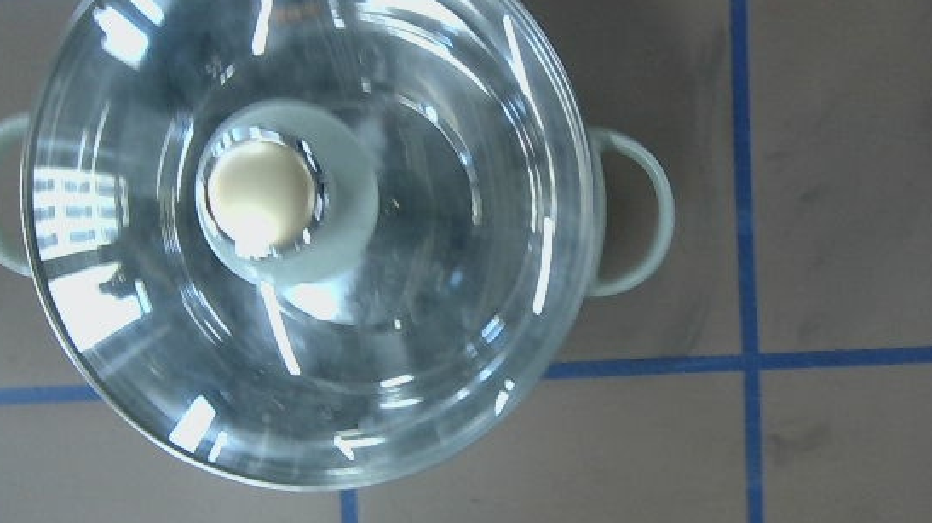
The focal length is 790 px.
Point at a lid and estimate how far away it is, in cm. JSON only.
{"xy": [310, 179], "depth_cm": 29.5}
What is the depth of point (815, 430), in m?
0.480
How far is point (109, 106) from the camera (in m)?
0.371
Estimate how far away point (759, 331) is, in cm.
47.6
